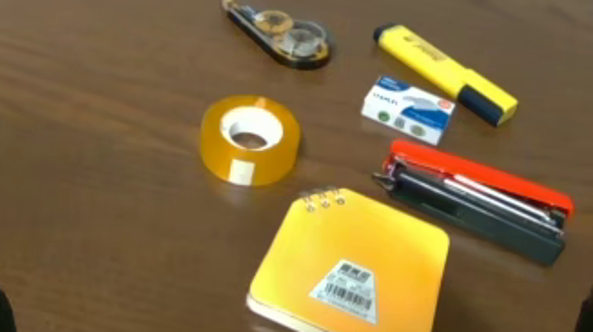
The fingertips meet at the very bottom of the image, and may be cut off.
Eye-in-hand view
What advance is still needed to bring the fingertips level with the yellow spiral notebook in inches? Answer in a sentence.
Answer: Along the gripper's pointing direction, the yellow spiral notebook lies ahead of the fingertips by 5.4 inches.
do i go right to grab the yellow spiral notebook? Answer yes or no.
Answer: yes
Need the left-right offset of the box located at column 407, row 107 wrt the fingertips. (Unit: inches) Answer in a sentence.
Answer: Lining my fingers up with the box takes a sideways move of 2.9 inches right.
